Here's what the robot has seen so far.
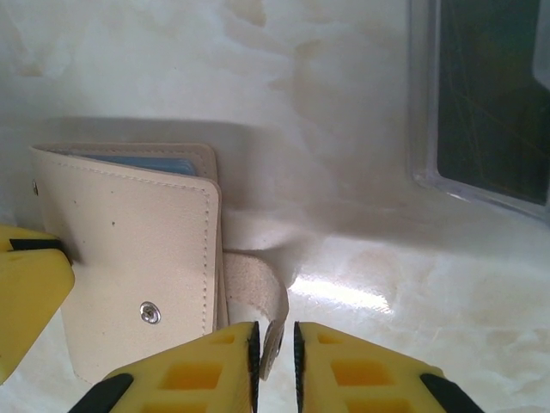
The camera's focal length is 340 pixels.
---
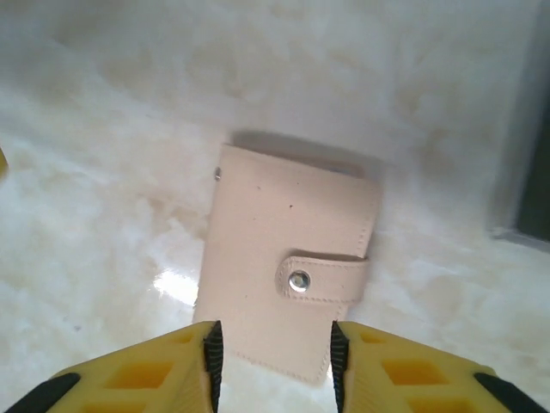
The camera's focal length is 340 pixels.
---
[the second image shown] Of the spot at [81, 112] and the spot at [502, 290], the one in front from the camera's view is the spot at [502, 290].
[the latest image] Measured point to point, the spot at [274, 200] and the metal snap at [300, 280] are four centimetres apart.
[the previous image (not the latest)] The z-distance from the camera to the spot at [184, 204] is ten centimetres.
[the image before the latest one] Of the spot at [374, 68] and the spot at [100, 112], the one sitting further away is the spot at [100, 112].
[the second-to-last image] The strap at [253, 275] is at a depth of thirteen centimetres.
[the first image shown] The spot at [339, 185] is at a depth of eleven centimetres.
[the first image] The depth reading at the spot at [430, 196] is eleven centimetres.
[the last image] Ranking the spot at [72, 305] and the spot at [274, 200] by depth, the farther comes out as the spot at [72, 305].
